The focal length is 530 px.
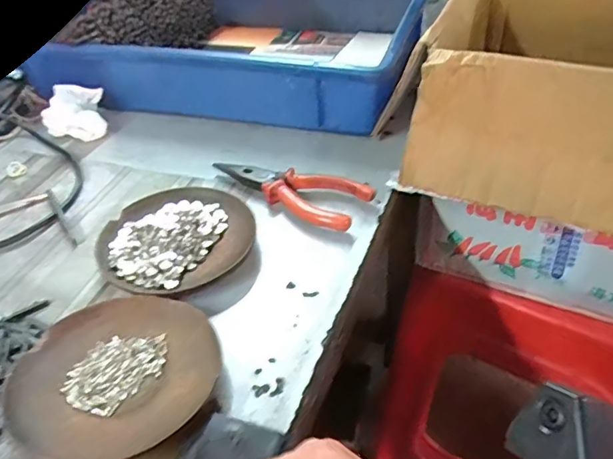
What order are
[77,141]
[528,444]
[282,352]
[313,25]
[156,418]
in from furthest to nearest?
[313,25], [77,141], [282,352], [156,418], [528,444]

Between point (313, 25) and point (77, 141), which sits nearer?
point (77, 141)

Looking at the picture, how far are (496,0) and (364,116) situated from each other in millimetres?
216

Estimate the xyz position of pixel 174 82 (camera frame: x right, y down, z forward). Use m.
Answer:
(-0.136, -0.152, 0.542)

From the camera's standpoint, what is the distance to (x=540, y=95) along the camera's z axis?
1.199 ft

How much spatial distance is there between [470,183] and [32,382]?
1.058ft

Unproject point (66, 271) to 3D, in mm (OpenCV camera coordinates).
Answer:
(-178, 31, 390)

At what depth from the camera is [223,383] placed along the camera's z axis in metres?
0.30

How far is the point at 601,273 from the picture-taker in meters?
0.45

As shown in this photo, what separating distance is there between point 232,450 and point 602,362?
39.5 cm

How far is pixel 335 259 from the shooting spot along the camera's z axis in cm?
38.0

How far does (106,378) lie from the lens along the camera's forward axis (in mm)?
301

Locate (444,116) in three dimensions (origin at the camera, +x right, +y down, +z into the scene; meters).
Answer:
(0.106, -0.087, 0.405)

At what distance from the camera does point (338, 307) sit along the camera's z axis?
0.34 meters

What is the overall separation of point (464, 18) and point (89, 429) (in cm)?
45.9

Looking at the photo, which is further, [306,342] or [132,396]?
[306,342]

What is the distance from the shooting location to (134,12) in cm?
59.1

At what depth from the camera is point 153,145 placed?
0.53 m

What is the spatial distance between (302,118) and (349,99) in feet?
0.18

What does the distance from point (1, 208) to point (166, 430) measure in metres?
0.29

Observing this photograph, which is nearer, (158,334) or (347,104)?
(158,334)

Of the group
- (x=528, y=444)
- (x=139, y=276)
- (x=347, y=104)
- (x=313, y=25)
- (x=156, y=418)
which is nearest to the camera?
(x=528, y=444)

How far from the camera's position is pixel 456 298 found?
1.859 ft
